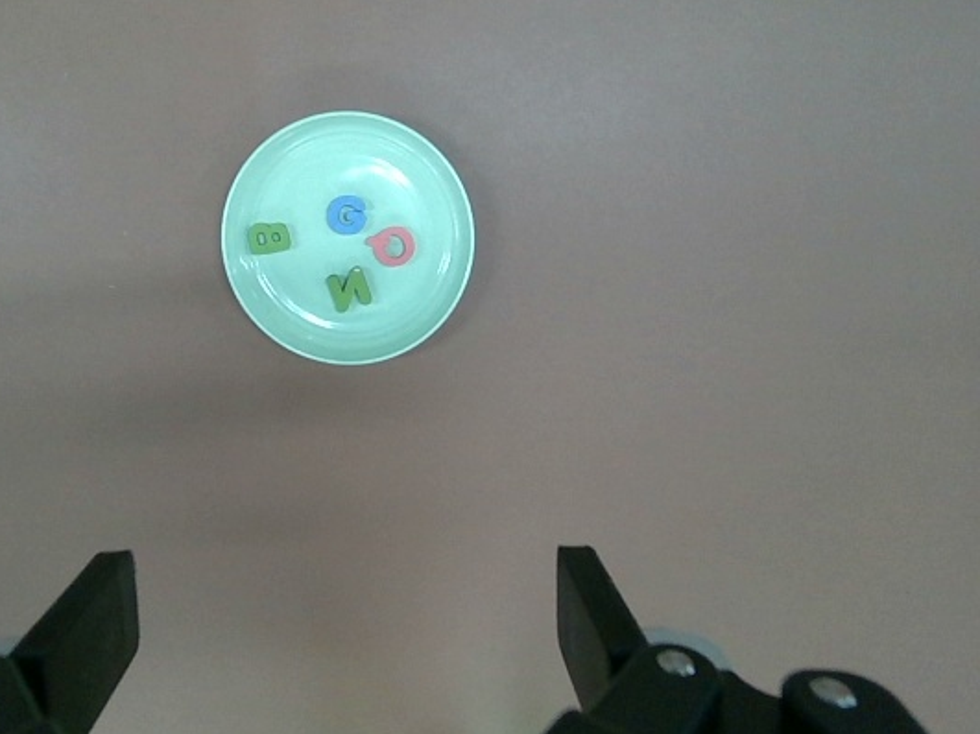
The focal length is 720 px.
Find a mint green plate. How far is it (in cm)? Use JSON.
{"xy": [346, 224], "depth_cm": 57.8}
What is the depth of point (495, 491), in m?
0.62
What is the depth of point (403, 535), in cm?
62.7
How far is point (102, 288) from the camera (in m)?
0.60
